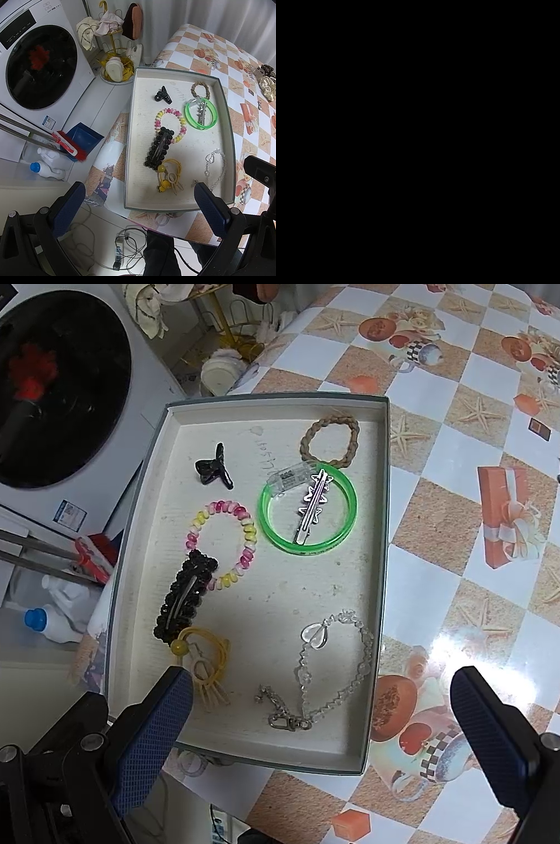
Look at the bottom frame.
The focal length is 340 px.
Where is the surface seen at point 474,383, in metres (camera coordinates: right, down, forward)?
(0.195, -0.193, 0.278)

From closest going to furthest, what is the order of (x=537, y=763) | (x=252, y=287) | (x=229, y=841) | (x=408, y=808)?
(x=537, y=763), (x=408, y=808), (x=252, y=287), (x=229, y=841)

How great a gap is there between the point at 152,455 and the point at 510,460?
1.085ft

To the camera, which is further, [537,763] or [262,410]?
[262,410]

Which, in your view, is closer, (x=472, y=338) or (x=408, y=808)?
(x=408, y=808)

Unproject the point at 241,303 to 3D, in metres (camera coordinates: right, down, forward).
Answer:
(-0.156, -0.856, 0.882)

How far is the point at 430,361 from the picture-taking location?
0.969 ft

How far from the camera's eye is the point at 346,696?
9.25 inches

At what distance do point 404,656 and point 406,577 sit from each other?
61 millimetres

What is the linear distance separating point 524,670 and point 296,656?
183mm

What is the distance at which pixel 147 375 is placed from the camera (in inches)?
33.47

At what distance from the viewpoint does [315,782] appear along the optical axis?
0.737 ft

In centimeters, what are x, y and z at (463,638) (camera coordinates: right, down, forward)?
(13.8, 5.6, 22.7)

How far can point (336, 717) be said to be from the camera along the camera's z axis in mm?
233

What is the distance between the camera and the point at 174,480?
310 millimetres

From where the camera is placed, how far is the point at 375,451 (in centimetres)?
27.5

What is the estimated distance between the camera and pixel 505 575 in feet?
0.754

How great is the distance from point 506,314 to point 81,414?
3.032 ft

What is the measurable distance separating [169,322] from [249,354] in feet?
1.320

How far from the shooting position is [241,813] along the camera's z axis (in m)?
0.229

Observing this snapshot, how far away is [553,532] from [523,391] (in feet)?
0.551

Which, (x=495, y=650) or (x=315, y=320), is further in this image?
(x=315, y=320)

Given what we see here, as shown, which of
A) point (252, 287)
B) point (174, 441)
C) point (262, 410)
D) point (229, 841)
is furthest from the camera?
point (229, 841)
